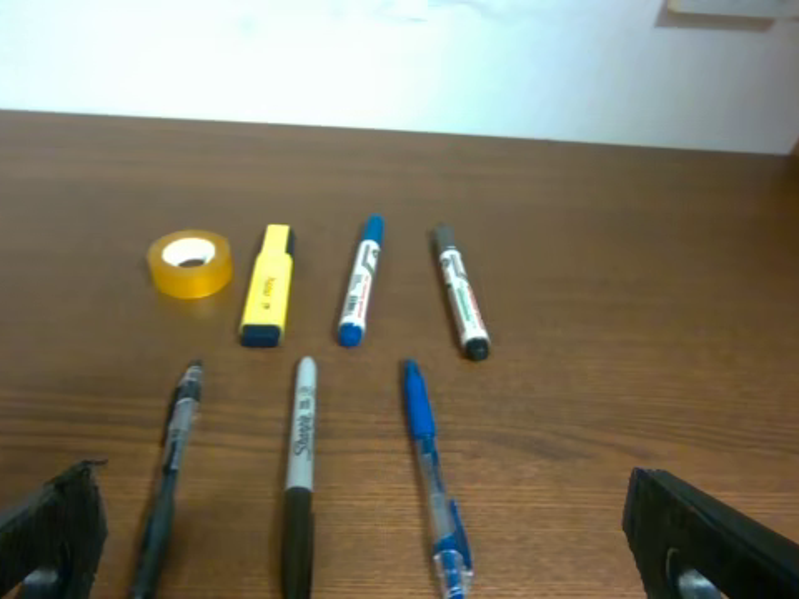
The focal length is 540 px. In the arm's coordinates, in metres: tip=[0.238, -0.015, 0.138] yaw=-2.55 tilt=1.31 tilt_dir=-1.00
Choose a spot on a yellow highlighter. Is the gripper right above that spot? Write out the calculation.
Yellow highlighter: at (272, 272)
Going straight down, the gripper lands: below the image
Offset right in the image ~ -0.057 m
Offset up in the image ~ 0.242 m
Image right, in the arm's axes = (cos(yaw), sin(yaw)) = (cos(-2.55), sin(-2.55)) = (-0.830, -0.558)
Image up, in the arm's axes = (-sin(yaw), cos(yaw)) = (0.558, -0.830)
Move = offset right * image right + offset up * image up = -0.057 * (-0.830, -0.558) + 0.242 * (0.558, -0.830) = (0.182, -0.169) m
Goal = tip + move = (0.238, -0.015) + (0.182, -0.169) = (0.420, -0.184) m
Distance to move = sqrt(0.182**2 + (-0.169)**2) = 0.248 m
Lined up (within 0.02 m)? 0.248 >= 0.02, so no
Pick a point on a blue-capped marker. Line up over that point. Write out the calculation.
Blue-capped marker: at (362, 282)
Going straight down, the gripper lands: below the image
Offset right in the image ~ 0.004 m
Offset up in the image ~ 0.237 m
Image right, in the arm's axes = (cos(yaw), sin(yaw)) = (cos(-2.55), sin(-2.55)) = (-0.830, -0.558)
Image up, in the arm's axes = (-sin(yaw), cos(yaw)) = (0.558, -0.830)
Move = offset right * image right + offset up * image up = 0.004 * (-0.830, -0.558) + 0.237 * (0.558, -0.830) = (0.129, -0.199) m
Goal = tip + move = (0.238, -0.015) + (0.129, -0.199) = (0.367, -0.214) m
Distance to move = sqrt(0.129**2 + (-0.199)**2) = 0.237 m
Lined up before moving (within 0.02 m)? 0.237 >= 0.02, so no
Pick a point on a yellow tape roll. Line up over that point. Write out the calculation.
Yellow tape roll: at (192, 263)
Going straight down, the gripper lands: below the image
Offset right in the image ~ -0.115 m
Offset up in the image ~ 0.254 m
Image right, in the arm's axes = (cos(yaw), sin(yaw)) = (cos(-2.55), sin(-2.55)) = (-0.830, -0.558)
Image up, in the arm's axes = (-sin(yaw), cos(yaw)) = (0.558, -0.830)
Move = offset right * image right + offset up * image up = -0.115 * (-0.830, -0.558) + 0.254 * (0.558, -0.830) = (0.237, -0.147) m
Goal = tip + move = (0.238, -0.015) + (0.237, -0.147) = (0.475, -0.162) m
Distance to move = sqrt(0.237**2 + (-0.147)**2) = 0.279 m
Lined up before moving (within 0.02 m)? 0.279 >= 0.02, so no
